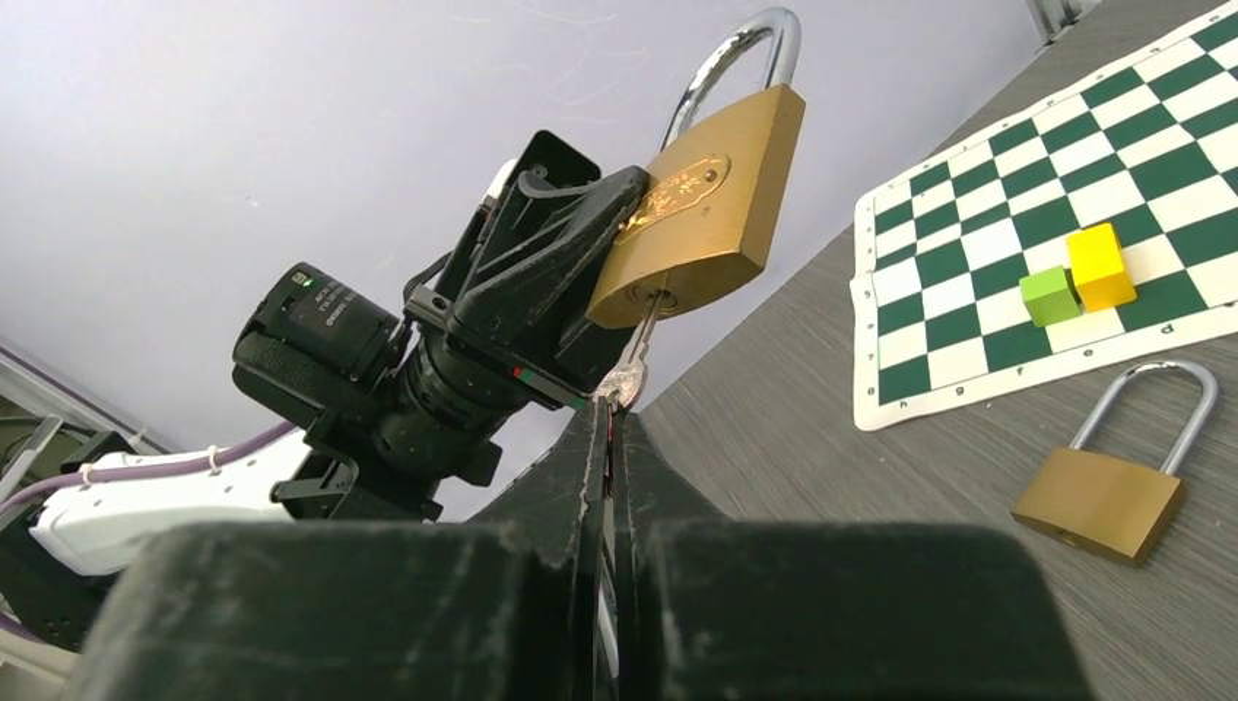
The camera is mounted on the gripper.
With respect to the padlock at (1098, 500), where is the chessboard at (1116, 154) in depth from the camera: closer or farther?
a. closer
b. farther
-> b
Does the padlock at (1098, 500) have a width above 0.13 m?
a. No
b. Yes
-> a
To be placed on the chessboard at (1116, 154), does the padlock at (1098, 500) have to go down or up in the frame?
a. down
b. up
-> b
